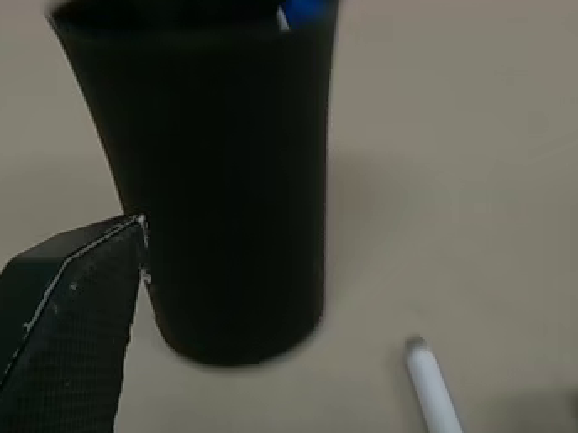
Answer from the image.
measured distance point (345, 413) to the black cup located at (212, 161) ... 4 inches.
point-to-point distance point (249, 358)–point (113, 118) ... 4 inches.
closer to camera (the black cup located at (212, 161) vs point (76, 366)) ... Point (76, 366).
point (76, 366) / point (98, 230) distance ... 1 inch.
real distance point (9, 324) to point (315, 235) ... 7 inches.
